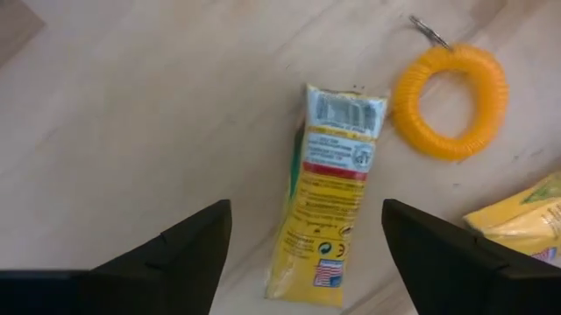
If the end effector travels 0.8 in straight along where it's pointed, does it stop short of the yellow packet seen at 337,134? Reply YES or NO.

NO

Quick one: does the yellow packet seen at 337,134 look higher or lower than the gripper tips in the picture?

higher

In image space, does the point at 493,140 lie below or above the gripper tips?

above

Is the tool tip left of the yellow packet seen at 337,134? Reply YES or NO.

YES

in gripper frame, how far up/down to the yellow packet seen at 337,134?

up: 1.1 in

